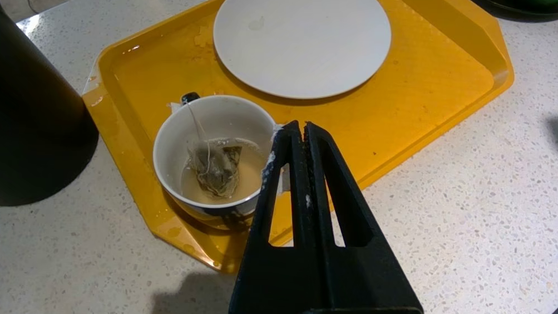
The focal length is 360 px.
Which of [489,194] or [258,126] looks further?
[489,194]

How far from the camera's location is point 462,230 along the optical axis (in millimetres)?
332

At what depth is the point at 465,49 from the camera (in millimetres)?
429

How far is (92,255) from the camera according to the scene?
0.31 metres

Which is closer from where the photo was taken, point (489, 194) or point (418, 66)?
point (489, 194)

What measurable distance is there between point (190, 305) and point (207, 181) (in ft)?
0.34

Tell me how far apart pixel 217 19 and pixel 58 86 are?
0.19 m

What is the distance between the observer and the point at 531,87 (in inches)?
16.05

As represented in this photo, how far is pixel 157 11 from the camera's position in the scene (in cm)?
45.7

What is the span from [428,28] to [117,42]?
0.37 meters

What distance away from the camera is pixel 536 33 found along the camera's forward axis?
0.45 m

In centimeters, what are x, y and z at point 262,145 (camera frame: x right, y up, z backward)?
(-1.4, 1.0, -30.3)

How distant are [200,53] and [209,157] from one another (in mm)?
172

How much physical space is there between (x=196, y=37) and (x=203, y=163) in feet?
0.66

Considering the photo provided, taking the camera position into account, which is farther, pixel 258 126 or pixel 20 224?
pixel 20 224

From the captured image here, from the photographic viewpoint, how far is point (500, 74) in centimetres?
40.5

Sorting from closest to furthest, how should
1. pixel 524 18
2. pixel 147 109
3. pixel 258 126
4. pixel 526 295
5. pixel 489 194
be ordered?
1. pixel 258 126
2. pixel 526 295
3. pixel 489 194
4. pixel 147 109
5. pixel 524 18

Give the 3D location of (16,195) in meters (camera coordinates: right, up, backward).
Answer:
(-0.237, -0.035, -0.319)

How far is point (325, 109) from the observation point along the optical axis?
38.8 centimetres

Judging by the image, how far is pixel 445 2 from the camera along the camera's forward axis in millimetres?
432

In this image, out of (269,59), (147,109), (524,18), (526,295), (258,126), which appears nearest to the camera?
(258,126)

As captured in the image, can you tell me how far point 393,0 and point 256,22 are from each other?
0.18 metres

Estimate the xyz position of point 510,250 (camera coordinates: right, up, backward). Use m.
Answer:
(0.204, -0.082, -0.323)
